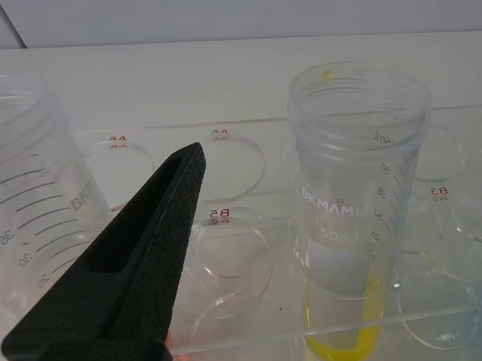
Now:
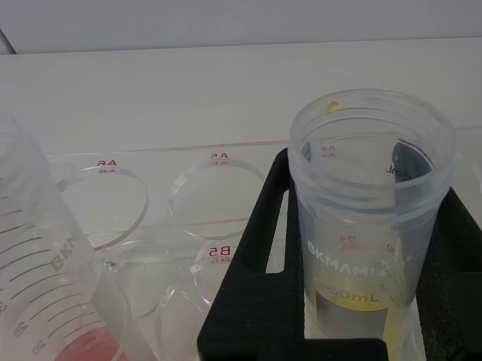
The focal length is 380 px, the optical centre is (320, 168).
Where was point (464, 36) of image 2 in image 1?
[458, 31]
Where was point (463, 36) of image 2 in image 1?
[457, 30]
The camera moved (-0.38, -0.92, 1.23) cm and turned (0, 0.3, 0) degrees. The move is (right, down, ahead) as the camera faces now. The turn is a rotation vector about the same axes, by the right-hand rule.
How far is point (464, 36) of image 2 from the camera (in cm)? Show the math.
In image 1: (458, 31)
Lens distortion: small
With the camera's turn undone = (458, 31) rotated by (0, -0.3, 0) degrees = (456, 31)
Disparity in x = 456 - 464 = -8 px, too small to triangulate
Depth ≈ 35.5 cm
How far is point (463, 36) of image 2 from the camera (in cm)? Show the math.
In image 1: (457, 30)
Lens distortion: small
With the camera's turn undone = (457, 30) rotated by (0, -0.3, 0) degrees = (455, 30)
Disparity in x = 455 - 463 = -8 px, too small to triangulate
Depth ≈ 35.5 cm
